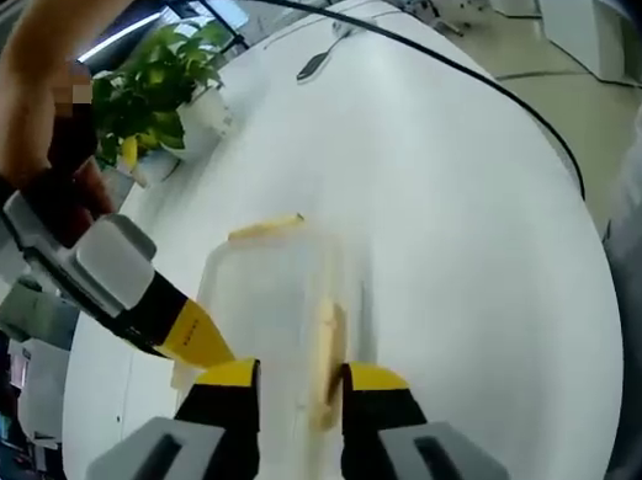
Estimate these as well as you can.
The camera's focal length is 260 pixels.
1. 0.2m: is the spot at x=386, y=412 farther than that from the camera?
no
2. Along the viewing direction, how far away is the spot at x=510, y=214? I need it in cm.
Looks like 16.2cm.
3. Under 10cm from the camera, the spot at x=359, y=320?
no
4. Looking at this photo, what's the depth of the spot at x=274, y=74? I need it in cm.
That's 60.8cm.
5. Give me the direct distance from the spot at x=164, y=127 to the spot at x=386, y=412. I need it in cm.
Estimated: 52.0cm.
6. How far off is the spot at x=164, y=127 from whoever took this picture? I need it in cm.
Maybe 38.8cm.
